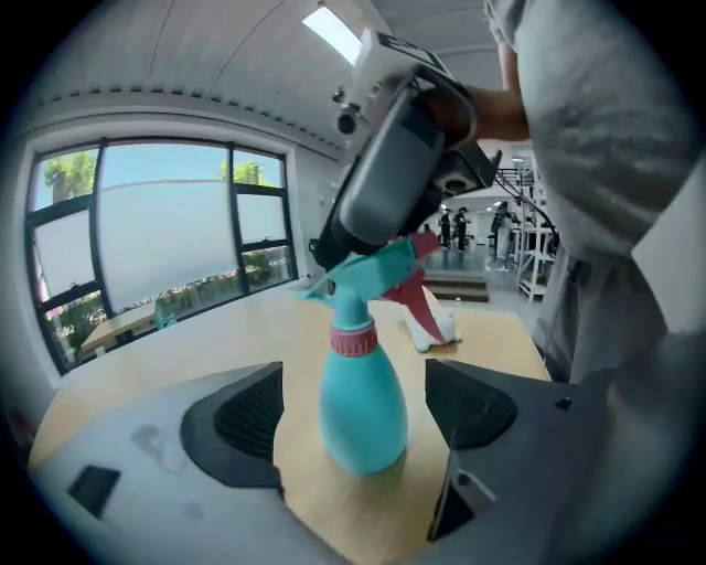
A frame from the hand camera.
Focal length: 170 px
Is point <255, 256> nearer than 0.9 metres to the camera or not?
A: Yes
B: No
B
Going by depth from the camera, is point <234, 192> the nearer one relative to point <301, 242>?
A: Yes
B: No
A
For this image, determine the depth of point <274, 252>.
A: 7.27 metres
B: 2.51 metres
C: 3.58 metres
D: 5.10 metres
B
what depth is point <259, 167> at
A: 7.12 metres
B: 2.07 metres
C: 3.84 metres
B
Estimate how far from the lens point <268, 205> is.
A: 1.31 metres
B: 2.30 metres
C: 0.74 metres
D: 0.42 metres
B
Point <234, 192> is how far from point <301, 242>?
A: 0.86 metres
B: 1.25 metres
B
What depth would a depth sensor at the camera report for point <247, 141>?
A: 3.35 metres
B: 12.95 metres
C: 1.70 metres
D: 6.59 metres
C
